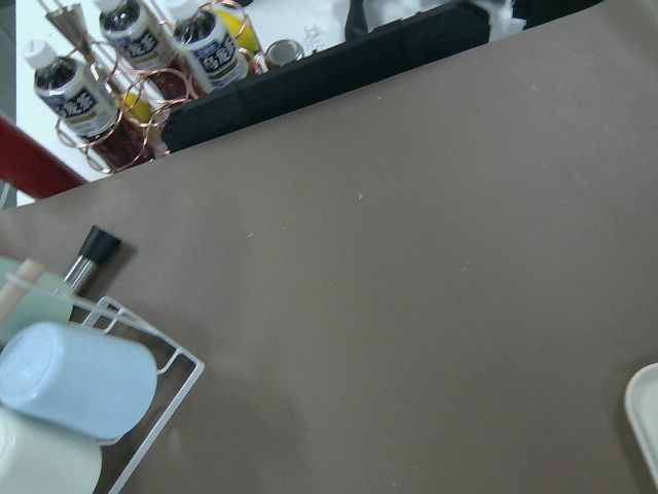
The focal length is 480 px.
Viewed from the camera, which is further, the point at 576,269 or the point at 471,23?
the point at 471,23

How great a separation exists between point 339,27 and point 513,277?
1.525ft

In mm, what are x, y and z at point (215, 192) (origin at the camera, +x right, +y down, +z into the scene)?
(-123, -61, 515)

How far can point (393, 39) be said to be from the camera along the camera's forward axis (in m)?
0.52

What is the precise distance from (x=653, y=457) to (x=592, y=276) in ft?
0.48

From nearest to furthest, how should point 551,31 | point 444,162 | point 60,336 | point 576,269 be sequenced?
point 60,336 → point 576,269 → point 444,162 → point 551,31

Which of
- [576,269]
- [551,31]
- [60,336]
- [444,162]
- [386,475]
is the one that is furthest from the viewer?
[551,31]

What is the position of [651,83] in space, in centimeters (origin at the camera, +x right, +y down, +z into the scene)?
(31.9, -16.5, 47.1)

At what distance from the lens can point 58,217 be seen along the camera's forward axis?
54.1 cm

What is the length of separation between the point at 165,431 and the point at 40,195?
33.5cm

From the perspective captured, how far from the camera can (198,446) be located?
419 mm

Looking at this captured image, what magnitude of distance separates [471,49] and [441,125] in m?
0.10

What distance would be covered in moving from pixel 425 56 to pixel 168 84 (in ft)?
1.00

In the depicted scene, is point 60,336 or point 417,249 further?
point 417,249

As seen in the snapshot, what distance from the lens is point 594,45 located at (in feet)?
1.64

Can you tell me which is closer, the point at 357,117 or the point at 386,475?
the point at 386,475

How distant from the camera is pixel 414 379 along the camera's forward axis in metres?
0.41

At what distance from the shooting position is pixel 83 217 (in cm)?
53.5

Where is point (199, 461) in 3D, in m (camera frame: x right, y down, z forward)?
(-0.112, 0.183, 0.414)

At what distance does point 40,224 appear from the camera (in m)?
0.54

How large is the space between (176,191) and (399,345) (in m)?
0.29

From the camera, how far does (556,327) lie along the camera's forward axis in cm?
40.2

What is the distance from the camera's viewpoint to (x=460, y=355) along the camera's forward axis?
408mm
